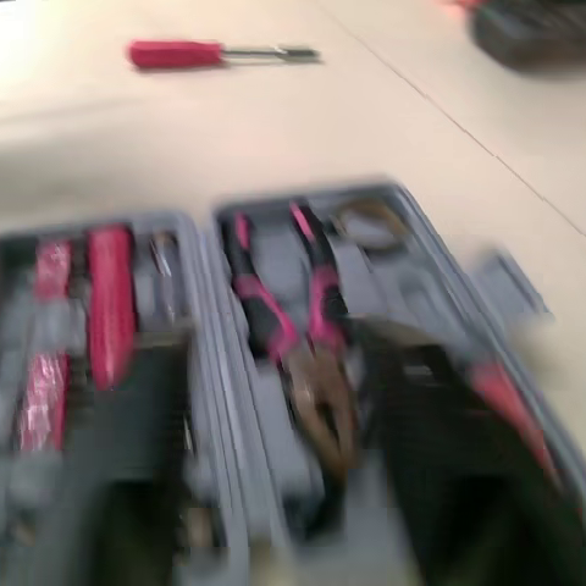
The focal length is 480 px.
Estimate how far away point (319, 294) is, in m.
0.233
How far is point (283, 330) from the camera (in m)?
0.222
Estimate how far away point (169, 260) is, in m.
0.262
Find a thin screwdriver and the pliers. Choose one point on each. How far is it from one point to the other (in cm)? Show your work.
Thin screwdriver: at (145, 54), depth ≈ 43.4 cm
Pliers: at (319, 391), depth ≈ 20.1 cm
Offset in the image plane ≈ 28.1 cm
Depth offset = 43.4 − 20.1 = 23.3 cm
Total distance = √(offset in the image plane² + depth offset²) = √(28.1² + 23.3²) = 36.5 cm
